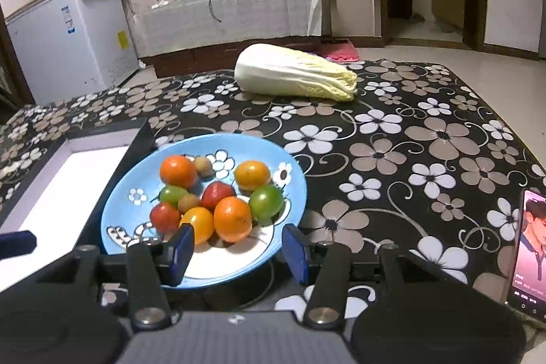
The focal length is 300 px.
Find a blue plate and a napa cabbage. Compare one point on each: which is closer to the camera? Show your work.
Blue plate: at (138, 210), depth ≈ 31.2 cm
Napa cabbage: at (295, 77), depth ≈ 45.3 cm
Depths: 31.2 < 45.3
Answer: blue plate
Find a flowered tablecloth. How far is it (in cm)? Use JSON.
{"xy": [412, 145], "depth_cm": 33.9}
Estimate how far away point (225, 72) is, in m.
0.636
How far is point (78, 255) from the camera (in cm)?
7.8
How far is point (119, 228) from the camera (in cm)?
28.1
